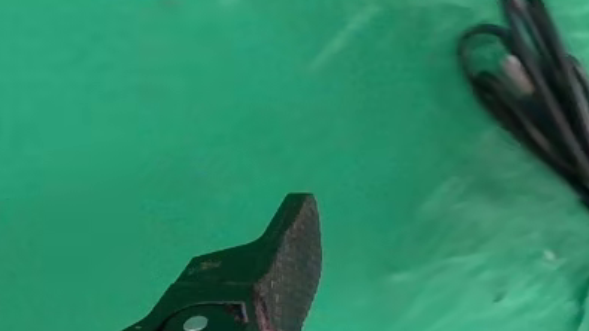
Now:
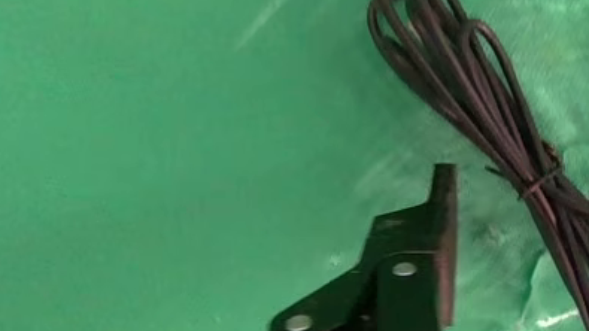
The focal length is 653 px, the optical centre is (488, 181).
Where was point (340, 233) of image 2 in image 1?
[402, 253]
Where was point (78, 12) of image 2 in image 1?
[160, 31]
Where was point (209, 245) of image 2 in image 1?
hidden
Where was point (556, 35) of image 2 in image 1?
out of view
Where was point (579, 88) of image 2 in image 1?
out of view
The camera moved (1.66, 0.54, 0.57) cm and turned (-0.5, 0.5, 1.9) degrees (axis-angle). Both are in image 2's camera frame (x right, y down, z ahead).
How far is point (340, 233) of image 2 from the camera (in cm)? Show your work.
In image 1: (402, 253)
Lens distortion: small
Corrected for the turn = (402, 253) rotated by (0.5, -0.5, -1.9) degrees = (399, 250)
Shift in x = 399 - 340 = 59 px
Pixels from centre = 399 - 488 = -89 px
Depth = (focal length * move right - pixels from centre * move ahead) / shift = (653 * 1.66 - (-89) * 0.57) / 59 = (1083.98 - (-50.73)) / 59 = 1134.71 / 59 = 19.2 cm
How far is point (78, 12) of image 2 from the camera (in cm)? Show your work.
In image 1: (160, 31)
Lens distortion: small
Corrected for the turn = (160, 31) rotated by (0.5, -0.5, -1.9) degrees = (147, 35)
Shift in x = 147 - 78 = 69 px
Pixels from centre = 147 - 488 = -341 px
Depth = (focal length * move right - pixels from centre * move ahead) / shift = (653 * 1.66 - (-341) * 0.57) / 69 = (1083.98 - (-194.37)) / 69 = 1278.35 / 69 = 18.5 cm
